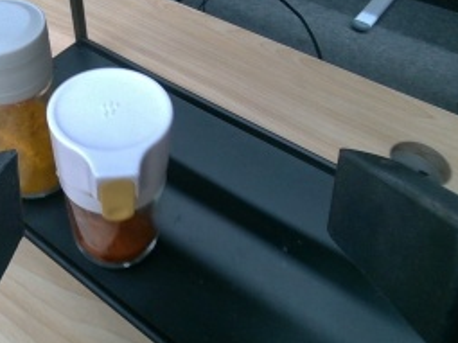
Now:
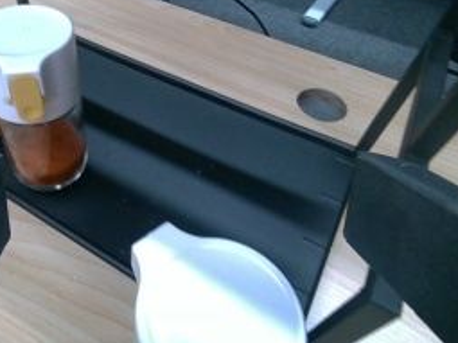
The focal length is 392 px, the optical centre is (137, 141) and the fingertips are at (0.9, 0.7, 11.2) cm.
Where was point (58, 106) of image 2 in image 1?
[145, 196]
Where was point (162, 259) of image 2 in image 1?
out of view
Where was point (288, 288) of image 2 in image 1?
out of view
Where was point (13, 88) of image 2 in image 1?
[102, 192]
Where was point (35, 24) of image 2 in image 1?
[125, 98]
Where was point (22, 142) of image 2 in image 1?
[95, 227]
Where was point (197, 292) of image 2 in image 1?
out of view
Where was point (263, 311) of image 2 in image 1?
out of view
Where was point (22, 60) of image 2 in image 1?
[115, 156]
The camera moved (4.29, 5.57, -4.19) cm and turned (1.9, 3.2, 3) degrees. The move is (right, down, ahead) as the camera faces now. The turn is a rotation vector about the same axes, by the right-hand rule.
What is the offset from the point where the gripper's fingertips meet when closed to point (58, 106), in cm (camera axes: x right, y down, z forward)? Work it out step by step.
In image 1: (145, 196)
Lens distortion: small
With the camera's turn undone = (145, 196) rotated by (-1.9, -3.2, -3) degrees = (126, 209)
Disparity in y = 209 - 106 = 103 px
Pixels from centre = 209 - 141 = 68 px
Depth = (focal length * move down - pixels from centre * move ahead) / disparity = (392 * 5.57 - 68 * (-4.19)) / 103 = (2183.44 - (-284.92)) / 103 = 2468.36 / 103 = 24.0 cm
Right of the camera = (x - centre x) * depth / focal length = (58 - 137) * 24.0 / 392 = -4.8 cm
Down from the camera = (y - centre y) * depth / focal length = (106 - 141) * 24.0 / 392 = -2.1 cm
From the fingertips = (right, down, depth) - fingertips = (-4.8, -2.1, 24.0) - (0.9, 0.7, 11.2) = (-5.7, -2.8, 12.8) cm
Between the fingers? no
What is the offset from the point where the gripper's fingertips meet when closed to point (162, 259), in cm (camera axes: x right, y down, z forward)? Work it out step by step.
In image 1: out of view, so can't triangulate
Depth: about 14.8 cm
Right of the camera = (x - centre x) * depth / focal length = (162 - 137) * 14.8 / 392 = 0.9 cm
Down from the camera = (y - centre y) * depth / focal length = (259 - 141) * 14.8 / 392 = 4.5 cm
From the fingertips = (right, down, depth) - fingertips = (0.9, 4.5, 14.8) - (0.9, 0.7, 11.2) = (0.0, 3.8, 3.6) cm
Between the fingers? no
